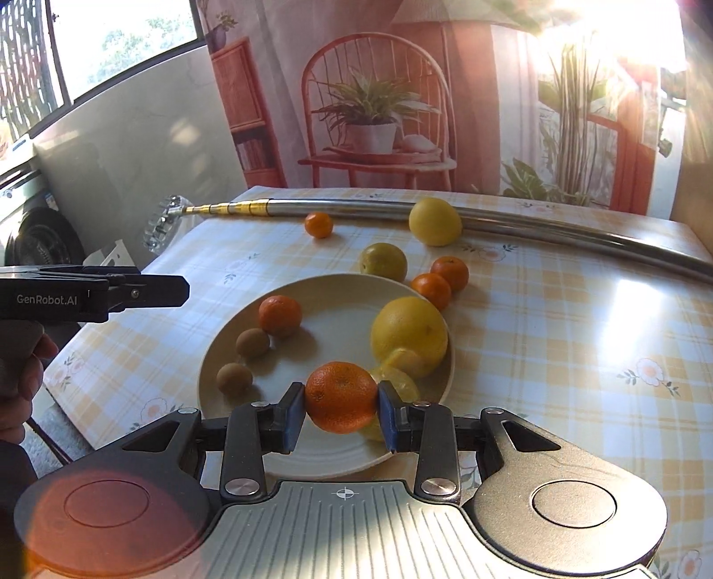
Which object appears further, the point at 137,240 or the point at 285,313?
the point at 137,240

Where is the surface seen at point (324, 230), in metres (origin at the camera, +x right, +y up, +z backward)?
(-0.023, 0.106, -0.425)

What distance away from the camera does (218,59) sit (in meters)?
0.78

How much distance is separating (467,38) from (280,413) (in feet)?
2.55

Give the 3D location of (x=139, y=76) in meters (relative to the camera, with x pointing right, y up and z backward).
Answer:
(-0.804, 0.931, -0.888)

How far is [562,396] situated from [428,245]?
22.6 cm

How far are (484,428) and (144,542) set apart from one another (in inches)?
3.29

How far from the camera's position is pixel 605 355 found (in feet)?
0.70

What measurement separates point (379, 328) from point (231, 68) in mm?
1011

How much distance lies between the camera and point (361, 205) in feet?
1.45

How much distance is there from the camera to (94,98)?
2.845 feet

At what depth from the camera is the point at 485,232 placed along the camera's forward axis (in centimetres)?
37.5

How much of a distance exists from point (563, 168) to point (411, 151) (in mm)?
376

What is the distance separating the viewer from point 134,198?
1.19 m

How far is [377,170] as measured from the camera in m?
0.84

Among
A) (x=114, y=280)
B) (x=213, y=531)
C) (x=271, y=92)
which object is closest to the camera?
(x=213, y=531)

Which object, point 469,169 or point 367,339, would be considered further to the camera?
point 469,169

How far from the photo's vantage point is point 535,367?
226 millimetres

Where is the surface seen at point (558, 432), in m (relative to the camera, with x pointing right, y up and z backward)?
(0.147, -0.083, -0.181)

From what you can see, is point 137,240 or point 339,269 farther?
point 137,240

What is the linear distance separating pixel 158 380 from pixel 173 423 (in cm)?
25.6

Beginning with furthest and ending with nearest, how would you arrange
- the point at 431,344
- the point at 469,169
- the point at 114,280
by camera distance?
the point at 469,169 → the point at 431,344 → the point at 114,280

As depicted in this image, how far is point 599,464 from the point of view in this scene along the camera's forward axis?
0.05 meters
